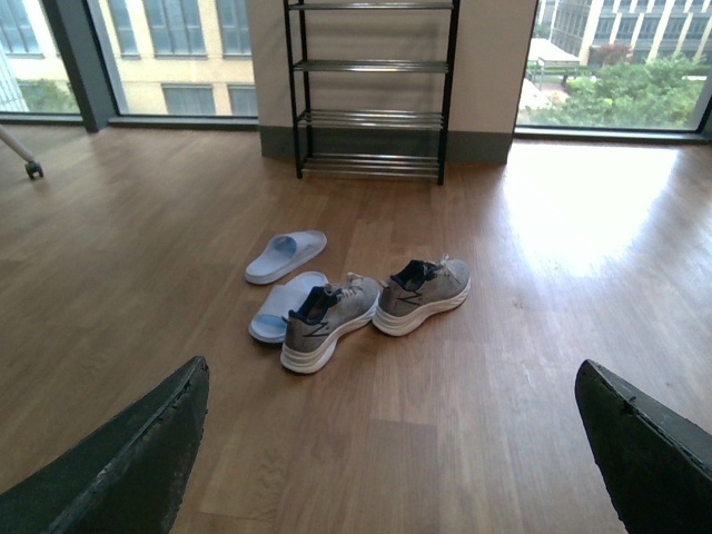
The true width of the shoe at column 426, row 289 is 105 mm.
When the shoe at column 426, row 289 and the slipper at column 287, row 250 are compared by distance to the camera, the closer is the shoe.
